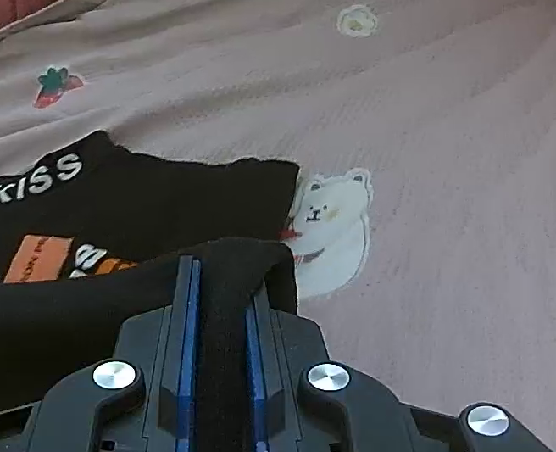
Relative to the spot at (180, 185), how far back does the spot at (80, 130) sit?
roughly 0.062 meters

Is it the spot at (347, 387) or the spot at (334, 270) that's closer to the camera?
the spot at (347, 387)

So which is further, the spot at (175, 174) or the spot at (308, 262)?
the spot at (175, 174)

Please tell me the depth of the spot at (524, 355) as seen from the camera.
roughly 0.210 meters

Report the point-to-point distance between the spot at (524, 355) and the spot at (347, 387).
roughly 0.168 meters

